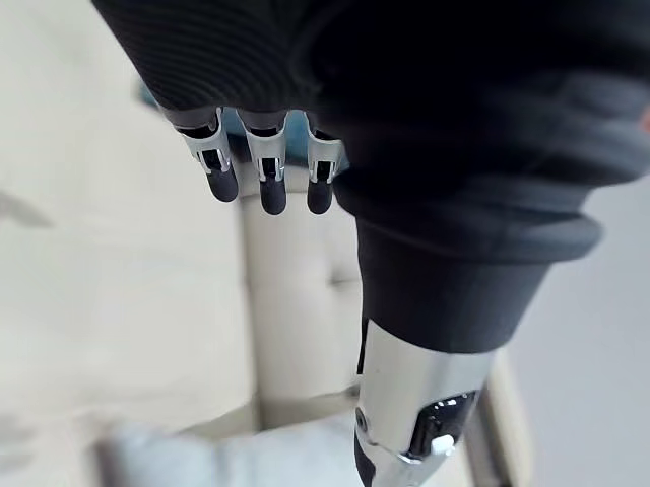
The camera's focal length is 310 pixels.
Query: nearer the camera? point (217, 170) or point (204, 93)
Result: Point (204, 93)
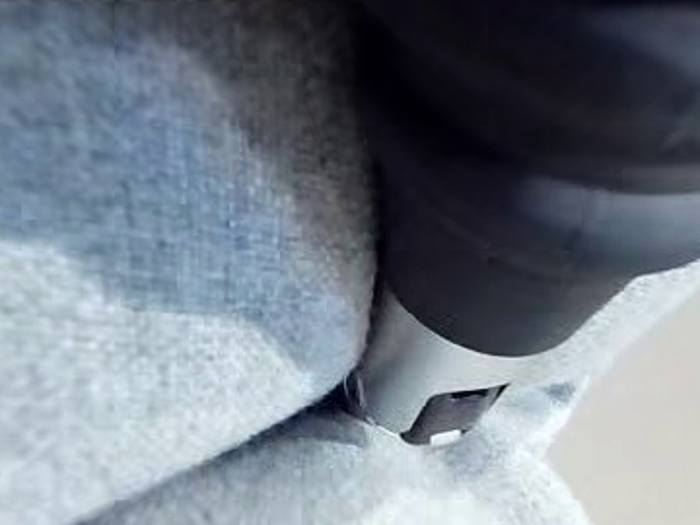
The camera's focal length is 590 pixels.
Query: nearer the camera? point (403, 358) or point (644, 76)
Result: Point (644, 76)
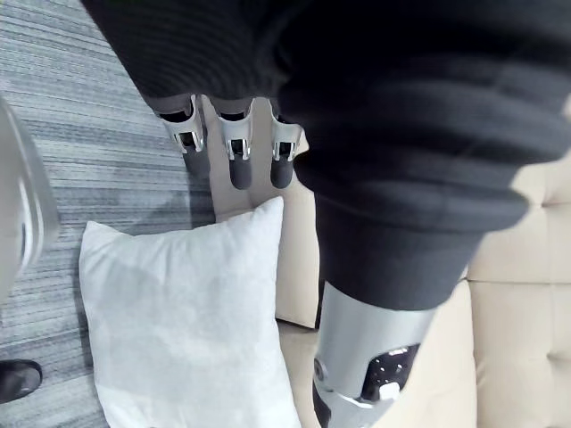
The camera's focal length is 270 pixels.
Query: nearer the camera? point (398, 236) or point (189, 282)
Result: Point (398, 236)
